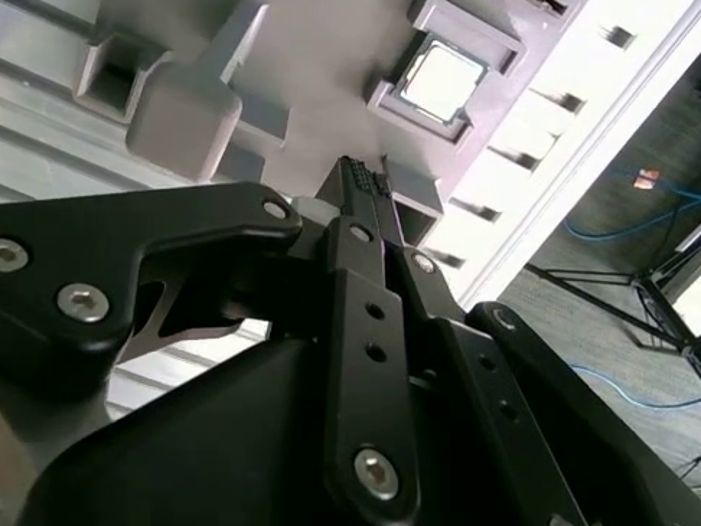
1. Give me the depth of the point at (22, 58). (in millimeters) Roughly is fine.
293 mm
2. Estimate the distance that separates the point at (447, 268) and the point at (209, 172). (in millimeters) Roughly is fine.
235 mm
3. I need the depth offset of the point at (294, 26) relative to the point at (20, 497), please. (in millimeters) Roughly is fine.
221 mm
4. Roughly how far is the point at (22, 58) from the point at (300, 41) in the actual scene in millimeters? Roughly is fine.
154 mm
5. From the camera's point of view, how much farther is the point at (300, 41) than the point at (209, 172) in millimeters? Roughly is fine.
109 mm
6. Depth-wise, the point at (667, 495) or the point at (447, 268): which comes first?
the point at (667, 495)
